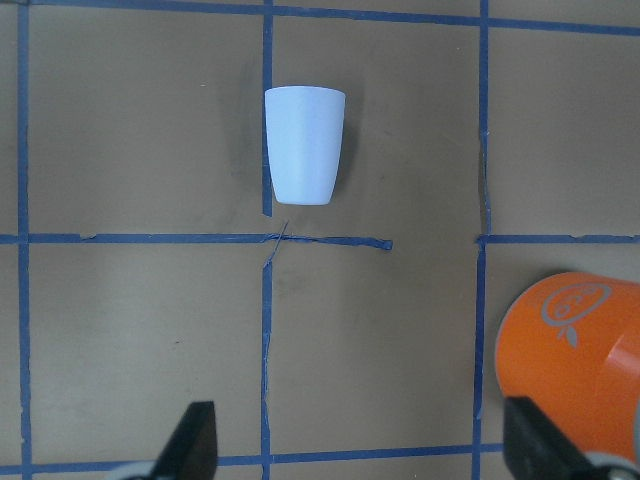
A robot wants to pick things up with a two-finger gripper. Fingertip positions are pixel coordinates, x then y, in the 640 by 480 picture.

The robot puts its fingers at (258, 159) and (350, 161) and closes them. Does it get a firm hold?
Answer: Yes

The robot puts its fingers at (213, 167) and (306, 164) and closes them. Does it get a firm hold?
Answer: No

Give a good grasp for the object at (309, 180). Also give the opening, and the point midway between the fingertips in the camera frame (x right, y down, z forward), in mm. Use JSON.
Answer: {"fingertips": [[257, 148], [349, 153]], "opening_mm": 90, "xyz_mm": [-17, -88, 450]}

